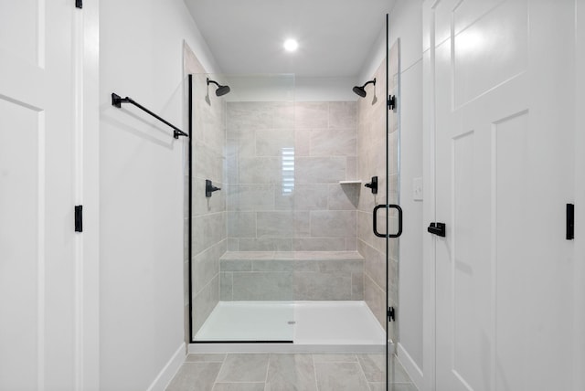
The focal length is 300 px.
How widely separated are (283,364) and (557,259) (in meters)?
1.75

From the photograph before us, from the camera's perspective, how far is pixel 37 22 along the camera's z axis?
0.84 m

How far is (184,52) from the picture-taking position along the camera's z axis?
7.02 ft

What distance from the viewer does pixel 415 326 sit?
166 cm

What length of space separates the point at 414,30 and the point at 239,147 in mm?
1358

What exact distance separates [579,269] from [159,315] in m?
1.85

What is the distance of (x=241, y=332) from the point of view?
7.33 ft

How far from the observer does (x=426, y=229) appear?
1539 millimetres

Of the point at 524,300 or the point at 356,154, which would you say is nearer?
the point at 524,300

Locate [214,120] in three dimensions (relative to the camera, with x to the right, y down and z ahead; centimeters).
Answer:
(-59, -57, 227)

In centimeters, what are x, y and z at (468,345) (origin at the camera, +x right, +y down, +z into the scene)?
(71, 60, 121)

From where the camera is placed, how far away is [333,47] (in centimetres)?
283

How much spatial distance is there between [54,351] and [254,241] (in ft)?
4.75

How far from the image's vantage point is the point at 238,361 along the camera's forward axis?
2080 mm

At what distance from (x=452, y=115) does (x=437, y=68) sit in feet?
0.91

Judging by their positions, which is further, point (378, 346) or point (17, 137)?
point (378, 346)

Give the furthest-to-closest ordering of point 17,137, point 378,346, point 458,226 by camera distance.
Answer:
point 378,346
point 458,226
point 17,137

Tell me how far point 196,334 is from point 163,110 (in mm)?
1594

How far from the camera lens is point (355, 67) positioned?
3254 millimetres

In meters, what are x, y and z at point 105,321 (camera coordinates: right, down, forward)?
(-0.76, 0.51, 1.23)

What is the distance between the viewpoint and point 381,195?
2615 millimetres

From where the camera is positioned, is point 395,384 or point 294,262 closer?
point 395,384

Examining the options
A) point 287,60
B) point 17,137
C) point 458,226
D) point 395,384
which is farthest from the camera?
point 287,60
